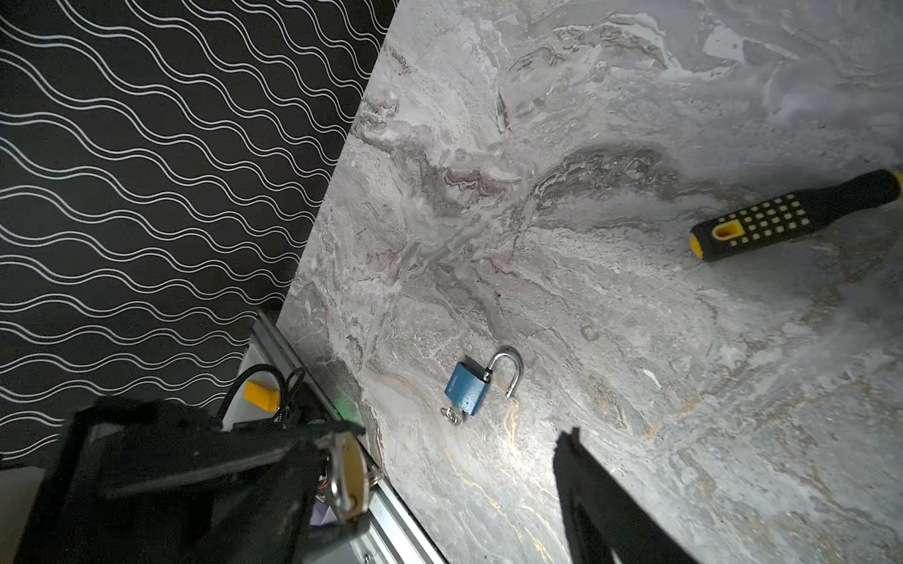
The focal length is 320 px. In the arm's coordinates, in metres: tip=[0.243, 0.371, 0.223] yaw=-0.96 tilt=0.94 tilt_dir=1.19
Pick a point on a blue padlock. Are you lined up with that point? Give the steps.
Blue padlock: pixel (468, 384)
Where the gripper would land if lowered vertically: (588, 399)
Gap right in the picture ≈ -0.106 m
Gap up in the picture ≈ 0.009 m
Picture right, in the arm's axes = (cos(yaw), sin(yaw)) = (cos(-0.96), sin(-0.96)) = (0.574, -0.819)
Picture up, in the arm's axes = (-sin(yaw), cos(yaw)) = (0.819, 0.574)
Move = gap right · picture right + gap up · picture up = -0.106 · (0.574, -0.819) + 0.009 · (0.819, 0.574) = (-0.053, 0.092) m
Target = tip + move = (0.243, 0.371) + (-0.053, 0.092) = (0.190, 0.463) m
Distance to move = √((-0.053)² + 0.092²) = 0.106 m
Lined up (within 0.02 m)? 0.106 ≥ 0.02, so no
